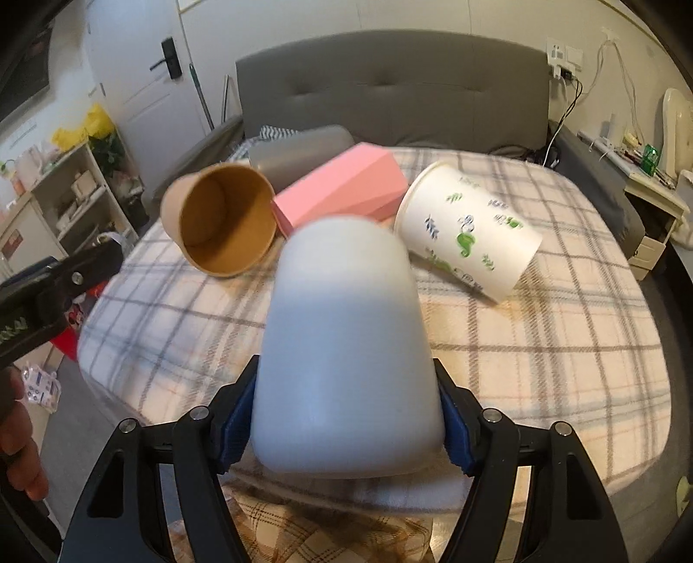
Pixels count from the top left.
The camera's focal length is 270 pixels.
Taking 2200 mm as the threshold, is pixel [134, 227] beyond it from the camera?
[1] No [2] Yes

1

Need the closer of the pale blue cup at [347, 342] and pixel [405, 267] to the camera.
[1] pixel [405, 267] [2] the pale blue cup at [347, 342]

2

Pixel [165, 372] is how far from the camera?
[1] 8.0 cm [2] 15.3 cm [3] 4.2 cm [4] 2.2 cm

2

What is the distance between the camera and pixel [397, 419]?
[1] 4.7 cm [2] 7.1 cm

2

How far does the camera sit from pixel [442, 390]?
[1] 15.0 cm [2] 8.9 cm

2

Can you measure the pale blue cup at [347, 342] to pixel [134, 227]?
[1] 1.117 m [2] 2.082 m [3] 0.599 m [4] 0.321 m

2

